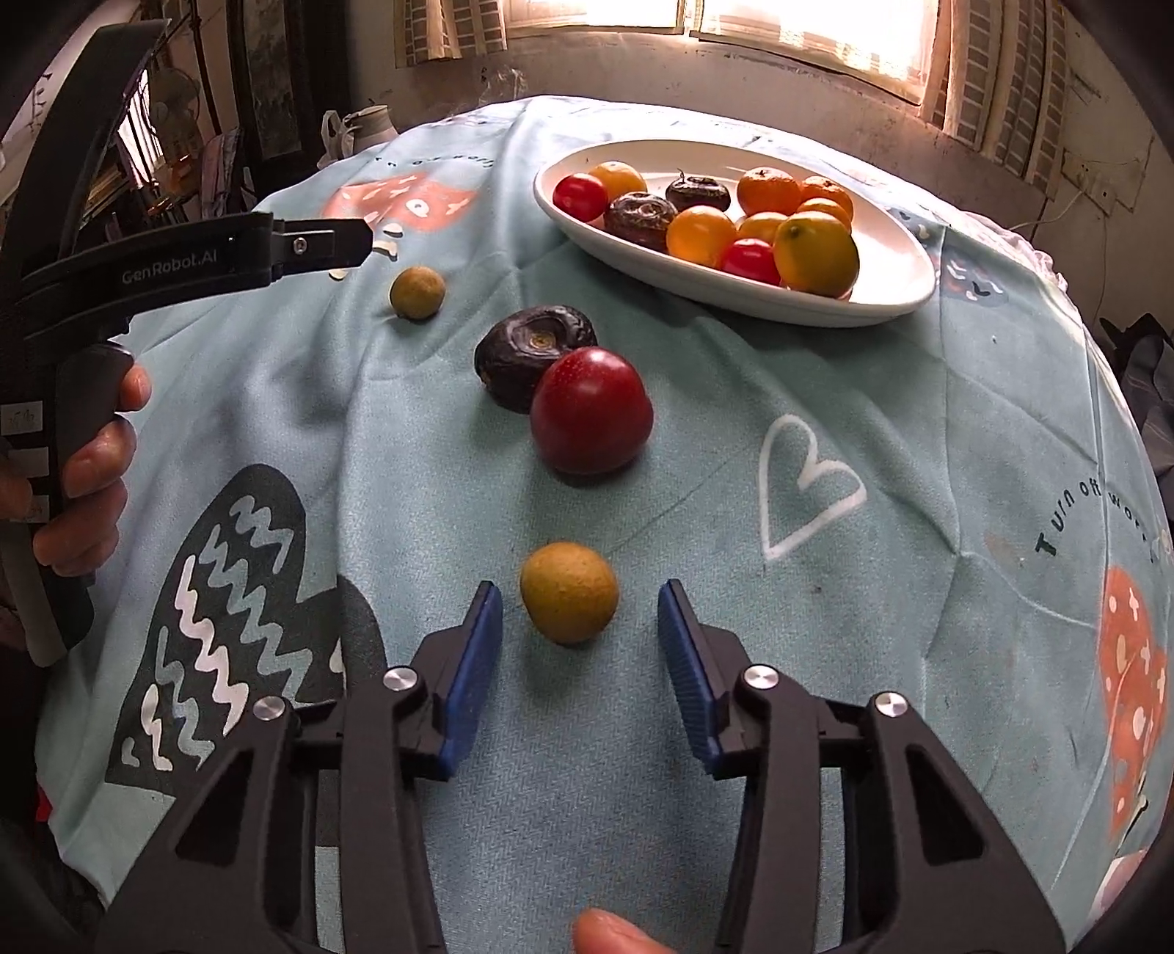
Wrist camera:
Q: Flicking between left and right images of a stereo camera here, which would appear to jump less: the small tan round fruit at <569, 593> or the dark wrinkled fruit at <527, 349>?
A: the dark wrinkled fruit
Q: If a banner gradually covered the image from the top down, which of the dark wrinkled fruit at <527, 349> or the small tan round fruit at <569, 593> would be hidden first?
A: the dark wrinkled fruit
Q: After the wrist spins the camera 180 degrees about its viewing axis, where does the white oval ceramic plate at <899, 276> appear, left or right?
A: left
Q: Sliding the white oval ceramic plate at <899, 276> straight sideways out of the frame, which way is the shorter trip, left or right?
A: right
